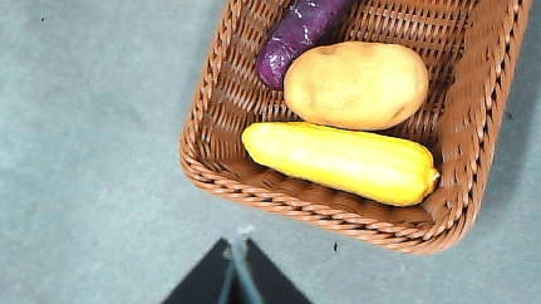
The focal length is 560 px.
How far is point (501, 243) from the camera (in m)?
0.372
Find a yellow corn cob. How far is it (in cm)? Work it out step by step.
Pixel: (389, 170)
Endpoints: (242, 141), (435, 179)
Size in pixels = √((435 − 242)² + (179 − 141)²) = 197 px
Physical size ≈ 13.0 cm
Distance from the camera = focal length × physical size / size in pixels = 560 × 13.0 / 197 = 37.0 cm
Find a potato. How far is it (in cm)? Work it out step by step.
Pixel: (348, 84)
Endpoints: (285, 81), (427, 89)
Size in pixels = √((427 − 285)² + (89 − 81)²) = 142 px
Physical size ≈ 9.0 cm
Distance from the camera = focal length × physical size / size in pixels = 560 × 9.0 / 142 = 35.5 cm
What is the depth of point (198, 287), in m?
0.100
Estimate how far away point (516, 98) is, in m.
0.391
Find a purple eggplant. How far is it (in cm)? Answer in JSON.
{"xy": [320, 9], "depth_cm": 39.2}
